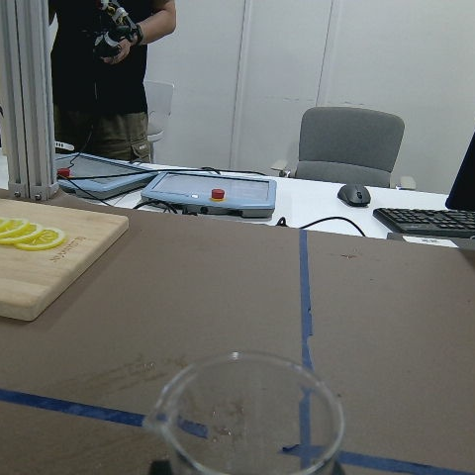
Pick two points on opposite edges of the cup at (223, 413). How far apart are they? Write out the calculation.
True size: about 13.1 cm
Edges: (150, 413), (341, 413)
Size in pixels = 341 - 150 = 191 px
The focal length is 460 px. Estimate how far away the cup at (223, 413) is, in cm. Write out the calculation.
Depth = focal length * true size / size in pixels = 460 * 13.1 / 191 = 31.5 cm
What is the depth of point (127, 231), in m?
0.602
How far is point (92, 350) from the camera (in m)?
0.368
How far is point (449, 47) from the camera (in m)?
2.208
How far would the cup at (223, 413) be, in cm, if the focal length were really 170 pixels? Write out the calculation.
Depth = focal length * true size / size in pixels = 170 * 13.1 / 191 = 11.7 cm
